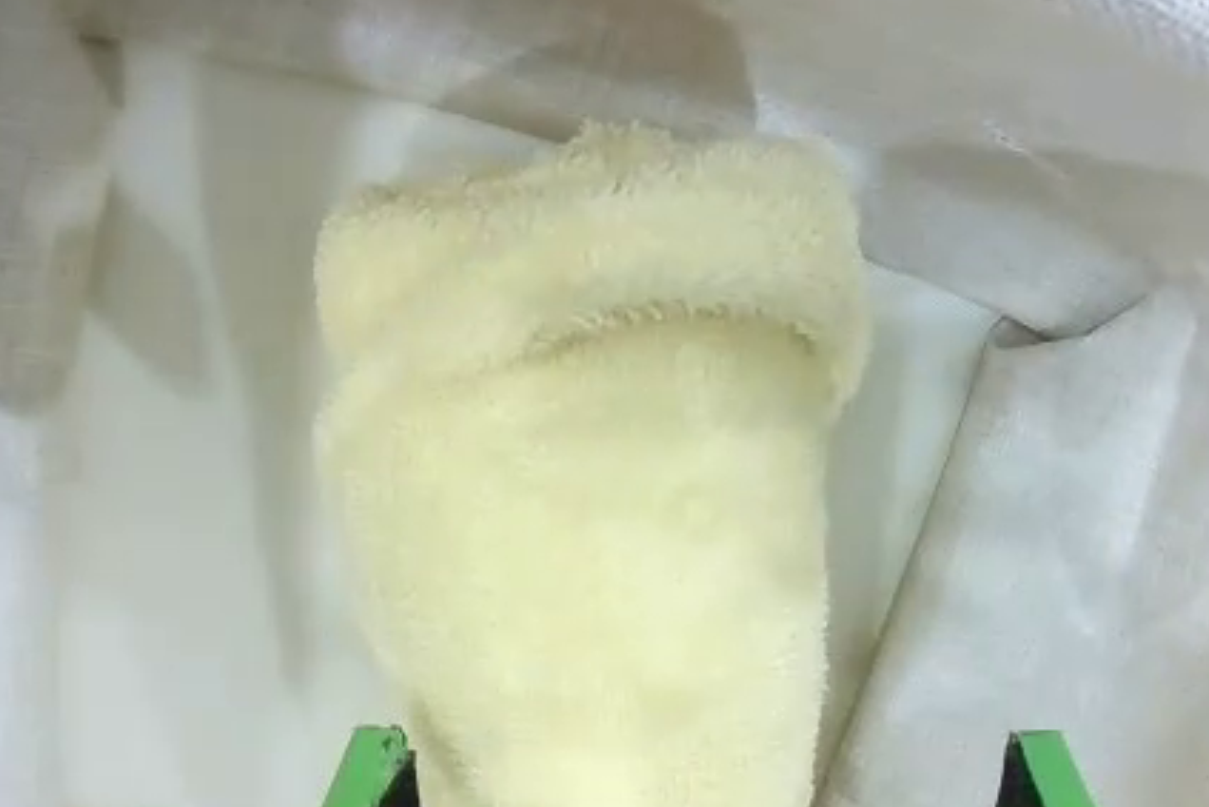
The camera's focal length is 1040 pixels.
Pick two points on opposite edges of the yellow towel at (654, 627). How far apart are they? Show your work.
Actual size ≈ 6.5 cm
Opposite edges: (366, 627), (822, 627)
Size in pixels = 822 − 366 = 456 px
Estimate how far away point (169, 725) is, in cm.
19.1
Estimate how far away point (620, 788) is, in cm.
14.2
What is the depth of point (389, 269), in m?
0.120
